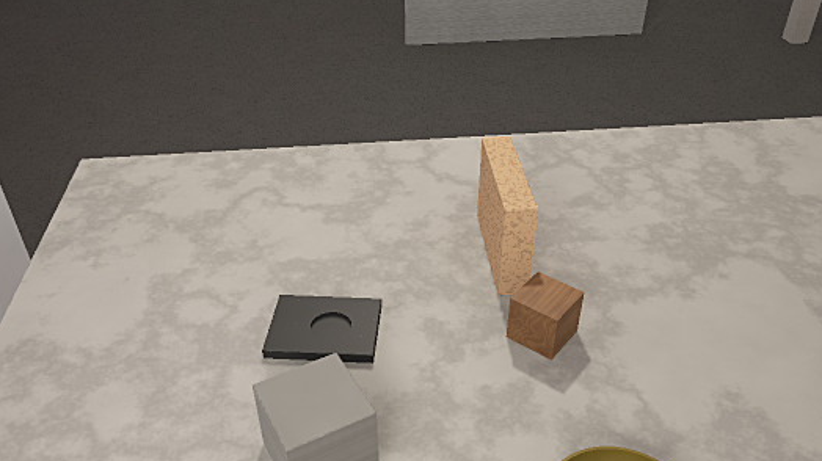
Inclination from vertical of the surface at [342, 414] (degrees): 90
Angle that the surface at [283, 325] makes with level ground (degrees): 0
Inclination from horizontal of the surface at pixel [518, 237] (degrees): 90
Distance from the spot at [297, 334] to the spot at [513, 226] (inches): 7
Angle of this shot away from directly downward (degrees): 54
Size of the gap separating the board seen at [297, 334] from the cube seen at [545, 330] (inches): 4
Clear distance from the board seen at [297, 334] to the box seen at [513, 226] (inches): 4
